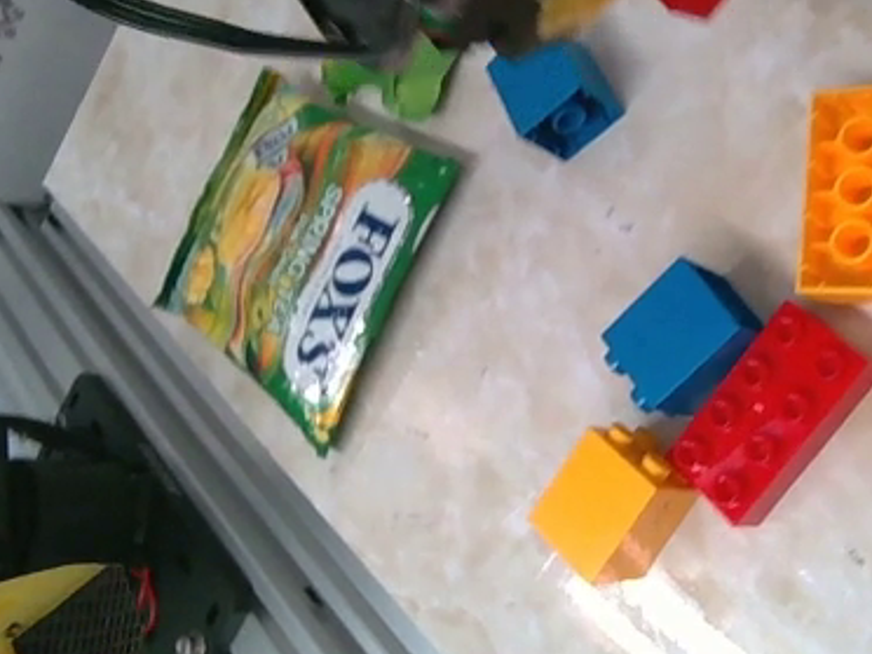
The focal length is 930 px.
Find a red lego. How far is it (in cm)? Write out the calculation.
Position in the image: (779, 404)
Opposite edges: (703, 496), (837, 333)
Span in pixels = sqrt((837 - 703)**2 + (496 - 333)**2) = 211 px
Physical span ~ 6.3 cm
Distance from the camera = focal length * physical span / span in pixels = 930 * 6.3 / 211 = 27.8 cm
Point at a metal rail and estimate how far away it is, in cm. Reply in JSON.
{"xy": [219, 465], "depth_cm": 46.5}
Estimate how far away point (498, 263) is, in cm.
37.5
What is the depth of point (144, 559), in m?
0.45
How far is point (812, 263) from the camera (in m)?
0.28
